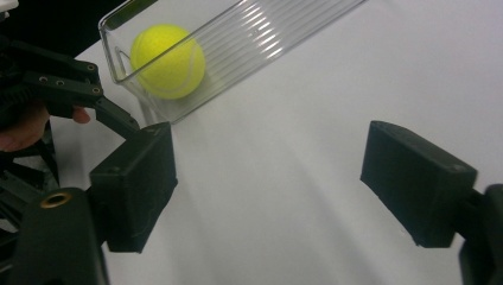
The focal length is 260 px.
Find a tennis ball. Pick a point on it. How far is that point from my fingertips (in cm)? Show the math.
Where the fingertips would meet: pixel (271, 157), depth ≈ 11.2 cm
Tennis ball: pixel (170, 77), depth ≈ 22.5 cm
Ahead = object depth − fingertip depth = 22.5 − 11.2 = 11.3 cm
Right of the fingertips ≈ -7.9 cm
Down from the fingertips ≈ -6.3 cm
Distance = √(ahead² + right² + down²) = √(11.3² + (-7.9)² + (-6.3)²) = 15.2 cm
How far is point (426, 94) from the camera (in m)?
0.196
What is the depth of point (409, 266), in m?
0.154
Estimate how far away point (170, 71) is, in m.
0.221
